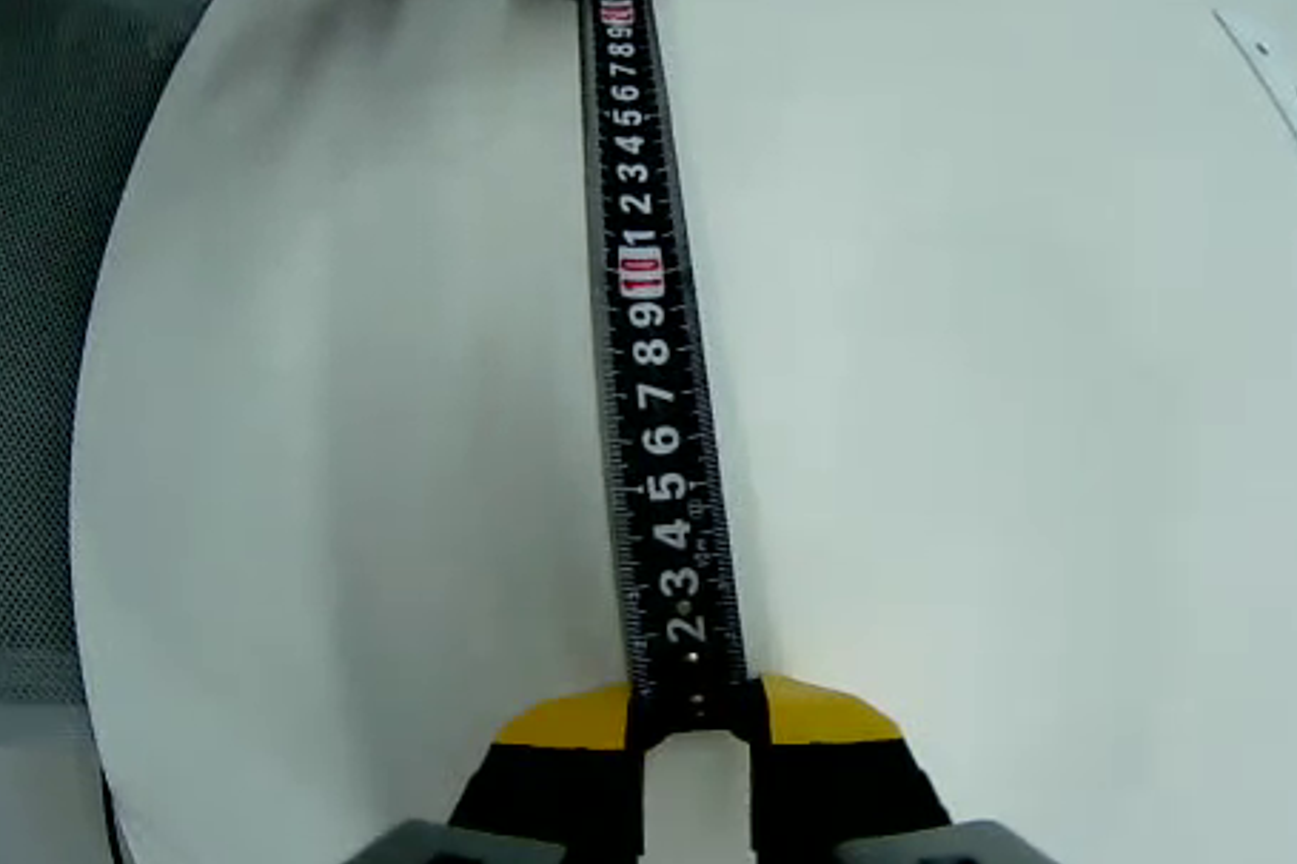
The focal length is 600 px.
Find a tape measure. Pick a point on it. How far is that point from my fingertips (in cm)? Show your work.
Where the fingertips would meet: at (719, 675), depth ≈ 12.5 cm
Tape measure: at (668, 508), depth ≈ 12.3 cm
Forward = object depth - fingertip depth = 12.3 - 12.5 = -0.2 cm
Right of the fingertips ≈ -1.1 cm
Down from the fingertips ≈ -3.9 cm
Straight-line distance = √(forward² + right² + down²) = √((-0.2)² + (-1.1)² + (-3.9)²) = 4.1 cm
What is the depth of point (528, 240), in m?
0.16
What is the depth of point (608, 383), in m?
0.13
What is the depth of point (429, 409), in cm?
14.6
